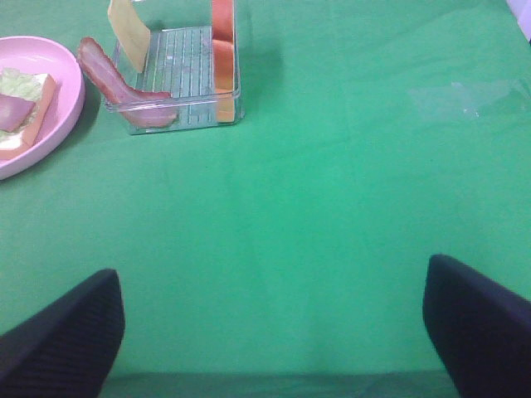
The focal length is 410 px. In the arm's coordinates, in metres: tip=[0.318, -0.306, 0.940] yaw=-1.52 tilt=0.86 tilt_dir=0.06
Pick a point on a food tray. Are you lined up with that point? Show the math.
Food tray: at (178, 75)
Spot straight below the gripper: (262, 362)
Error right in the image: about -0.093 m
Error up in the image: about 0.309 m
Image right, in the arm's axes = (cos(yaw), sin(yaw)) = (cos(-1.52), sin(-1.52)) = (0.051, -0.999)
Image up, in the arm's axes = (-sin(yaw), cos(yaw)) = (0.999, 0.051)
Move = error right * image right + error up * image up = -0.093 * (0.051, -0.999) + 0.309 * (0.999, 0.051) = (0.304, 0.109) m
Target = tip + move = (0.318, -0.306) + (0.304, 0.109) = (0.622, -0.197) m
Length of the move = sqrt(0.304^2 + 0.109^2) = 0.323 m
Lined up (within 0.02 m)? 0.323 >= 0.02, so no
